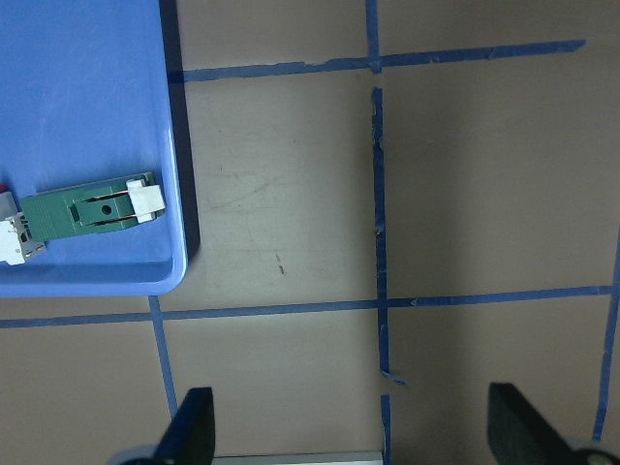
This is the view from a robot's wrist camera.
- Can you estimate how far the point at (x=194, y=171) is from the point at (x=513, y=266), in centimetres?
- 33.3 centimetres
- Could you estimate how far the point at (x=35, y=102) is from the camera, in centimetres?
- 41.7 centimetres
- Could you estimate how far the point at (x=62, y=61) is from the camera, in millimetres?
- 406 millimetres
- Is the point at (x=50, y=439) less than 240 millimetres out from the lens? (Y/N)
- N
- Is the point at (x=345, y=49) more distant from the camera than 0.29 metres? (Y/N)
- Y
